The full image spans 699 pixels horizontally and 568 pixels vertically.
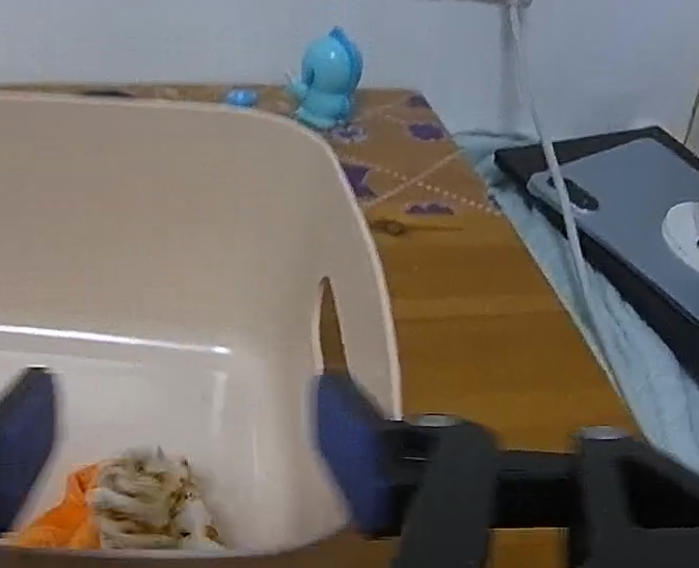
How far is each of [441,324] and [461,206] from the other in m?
0.12

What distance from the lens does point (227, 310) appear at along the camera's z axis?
1.110 feet

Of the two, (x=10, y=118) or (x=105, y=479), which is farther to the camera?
(x=10, y=118)

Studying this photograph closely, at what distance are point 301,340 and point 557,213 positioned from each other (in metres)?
0.36

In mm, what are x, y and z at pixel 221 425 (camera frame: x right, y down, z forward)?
(-52, 59, 318)

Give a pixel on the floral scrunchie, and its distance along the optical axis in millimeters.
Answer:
(148, 502), 248 millimeters

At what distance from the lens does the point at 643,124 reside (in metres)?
0.75

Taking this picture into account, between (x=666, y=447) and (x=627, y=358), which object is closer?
(x=666, y=447)

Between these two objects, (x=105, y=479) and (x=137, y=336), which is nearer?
(x=105, y=479)

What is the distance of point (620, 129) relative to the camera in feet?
2.44

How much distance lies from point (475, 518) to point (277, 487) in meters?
0.22

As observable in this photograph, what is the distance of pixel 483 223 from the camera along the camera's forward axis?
48.8cm

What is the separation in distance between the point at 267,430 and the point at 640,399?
285mm

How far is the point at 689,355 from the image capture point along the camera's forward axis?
51.0cm

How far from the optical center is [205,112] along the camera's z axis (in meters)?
0.29

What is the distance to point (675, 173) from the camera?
0.66 meters

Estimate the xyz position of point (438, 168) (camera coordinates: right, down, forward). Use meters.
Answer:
(0.064, -0.079, 0.539)

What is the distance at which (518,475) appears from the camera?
94 millimetres
